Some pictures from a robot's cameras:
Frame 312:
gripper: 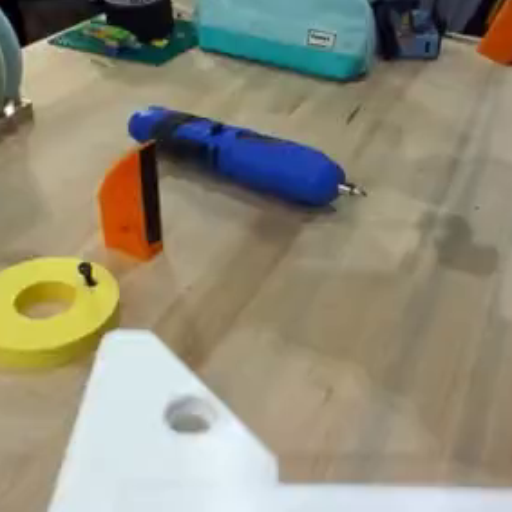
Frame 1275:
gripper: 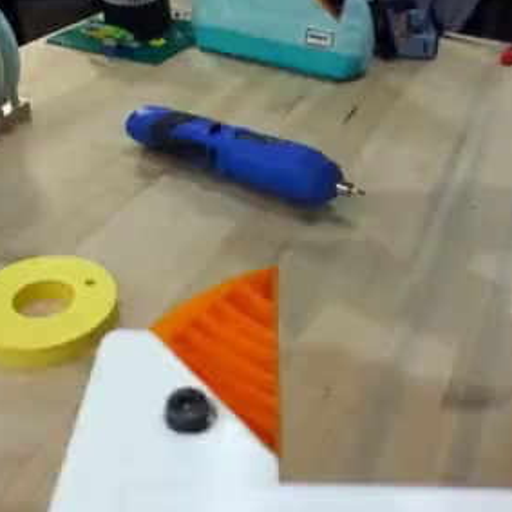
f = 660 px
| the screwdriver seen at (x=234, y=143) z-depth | 53.5 cm |
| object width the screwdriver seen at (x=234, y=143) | 4.6 cm |
